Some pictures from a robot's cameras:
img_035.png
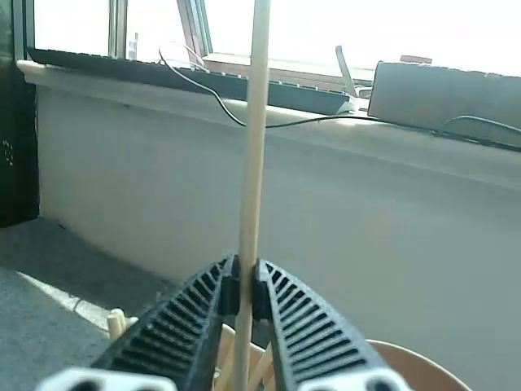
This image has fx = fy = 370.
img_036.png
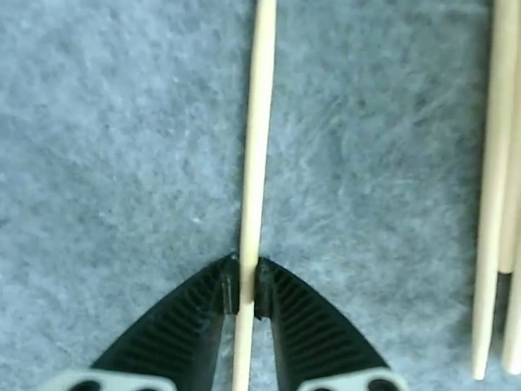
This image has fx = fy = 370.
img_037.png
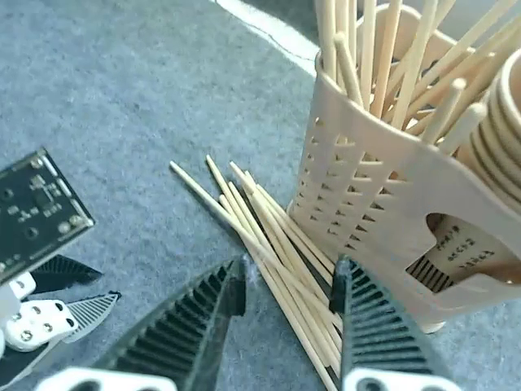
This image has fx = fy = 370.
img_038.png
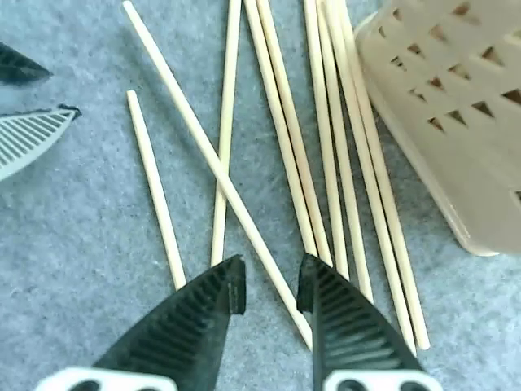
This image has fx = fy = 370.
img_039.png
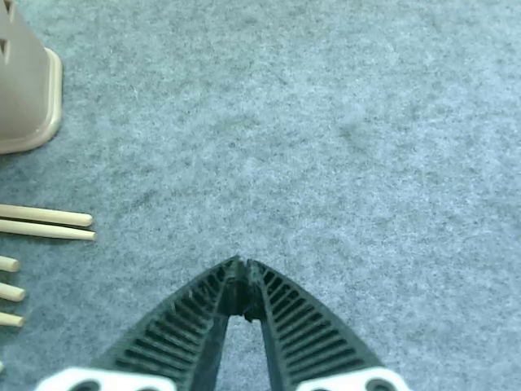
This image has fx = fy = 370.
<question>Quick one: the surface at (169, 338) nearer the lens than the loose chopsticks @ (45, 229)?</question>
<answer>Yes.</answer>
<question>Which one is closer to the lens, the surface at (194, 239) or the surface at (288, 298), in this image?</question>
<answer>The surface at (288, 298).</answer>
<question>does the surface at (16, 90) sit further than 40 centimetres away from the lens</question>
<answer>No.</answer>
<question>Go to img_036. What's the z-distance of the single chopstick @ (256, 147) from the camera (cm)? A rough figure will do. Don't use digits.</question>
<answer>Ten centimetres.</answer>
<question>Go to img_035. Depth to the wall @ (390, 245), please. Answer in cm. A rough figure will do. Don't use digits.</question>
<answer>Thirty-nine centimetres.</answer>
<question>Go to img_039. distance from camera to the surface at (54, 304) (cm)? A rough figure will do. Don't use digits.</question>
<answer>Sixteen centimetres.</answer>
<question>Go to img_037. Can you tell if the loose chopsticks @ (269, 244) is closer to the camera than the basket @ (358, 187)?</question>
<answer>No.</answer>
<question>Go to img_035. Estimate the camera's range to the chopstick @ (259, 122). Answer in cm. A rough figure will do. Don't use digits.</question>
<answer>Eleven centimetres.</answer>
